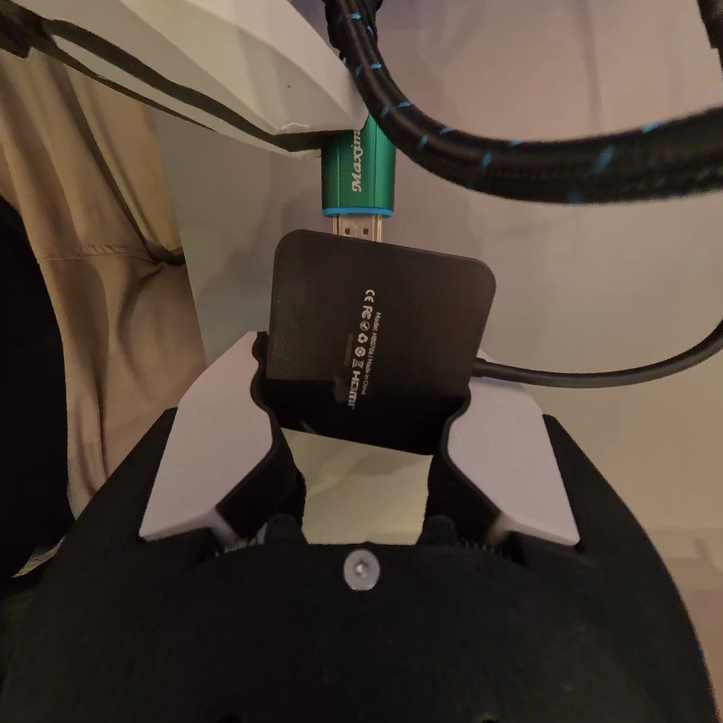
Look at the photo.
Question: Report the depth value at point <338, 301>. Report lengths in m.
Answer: 0.084 m

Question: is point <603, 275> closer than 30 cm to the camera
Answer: Yes

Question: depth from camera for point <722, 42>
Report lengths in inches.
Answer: 3.2 in

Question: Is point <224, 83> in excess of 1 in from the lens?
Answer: Yes

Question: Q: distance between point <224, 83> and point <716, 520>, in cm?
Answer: 28.0 cm

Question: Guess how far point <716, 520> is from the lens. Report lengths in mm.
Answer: 163 mm

